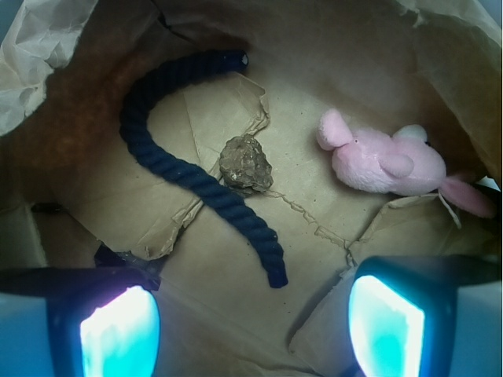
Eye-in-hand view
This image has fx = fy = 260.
If the pink bunny is nudged a bit to the left in the camera view, does the horizontal gap between it and the rock shrink? -> yes
Which way should the pink bunny be pushed to move it toward the nearest side edge of the photo, left or right? -> right
